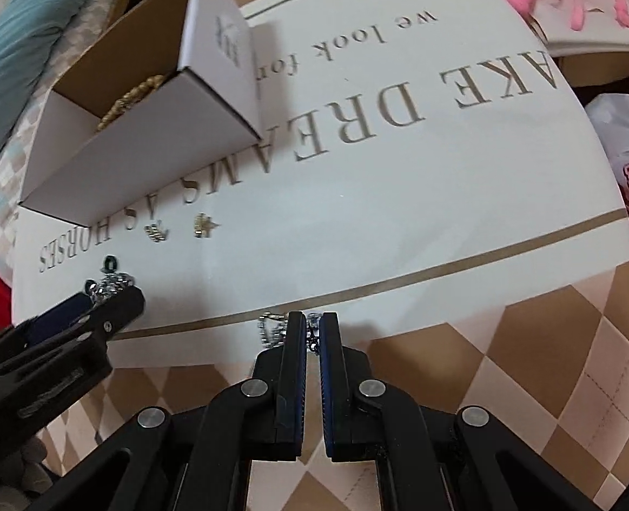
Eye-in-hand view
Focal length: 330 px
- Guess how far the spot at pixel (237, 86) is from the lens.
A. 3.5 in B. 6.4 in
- B
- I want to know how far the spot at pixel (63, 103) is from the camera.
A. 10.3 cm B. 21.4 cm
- B
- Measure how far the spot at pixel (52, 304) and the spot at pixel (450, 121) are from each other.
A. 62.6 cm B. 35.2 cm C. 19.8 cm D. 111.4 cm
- B
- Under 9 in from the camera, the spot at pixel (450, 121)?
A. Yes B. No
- A
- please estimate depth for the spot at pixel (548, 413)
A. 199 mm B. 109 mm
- B
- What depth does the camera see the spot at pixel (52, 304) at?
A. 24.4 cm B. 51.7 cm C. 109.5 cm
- A
